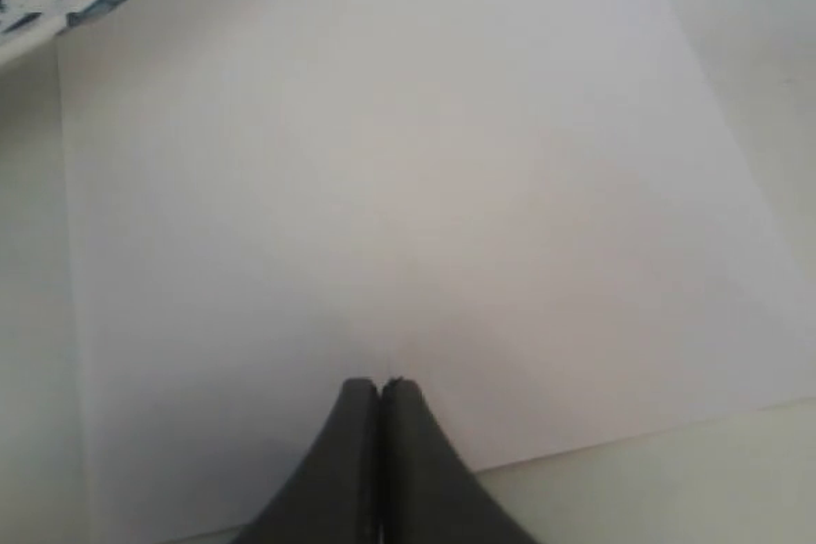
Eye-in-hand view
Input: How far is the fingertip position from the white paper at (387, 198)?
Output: Distance is 5.8 cm.
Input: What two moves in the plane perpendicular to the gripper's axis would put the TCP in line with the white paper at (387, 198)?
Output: Shift 0.2 cm to the right and 2.8 cm up.
